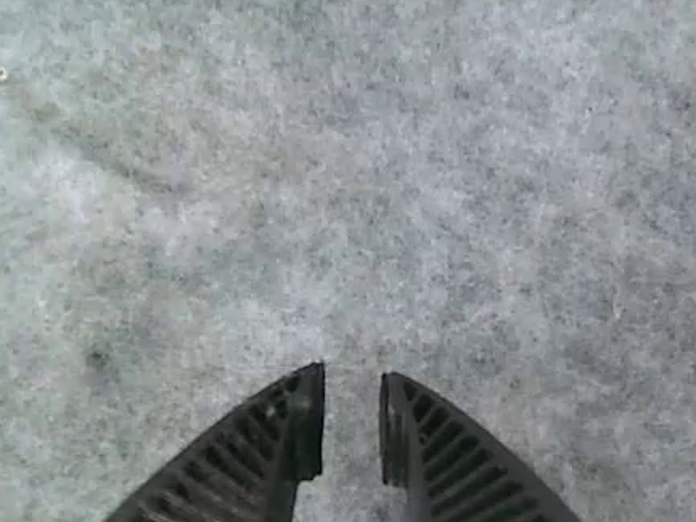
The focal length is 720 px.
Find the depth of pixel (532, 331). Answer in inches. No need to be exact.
Looks like 6 in.
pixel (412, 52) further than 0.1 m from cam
Yes
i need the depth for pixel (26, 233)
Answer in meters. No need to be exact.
I'd say 0.15 m.
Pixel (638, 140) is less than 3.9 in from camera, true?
No
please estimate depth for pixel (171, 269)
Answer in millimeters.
About 148 mm from the camera.
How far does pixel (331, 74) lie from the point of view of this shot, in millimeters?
154 mm, roughly.
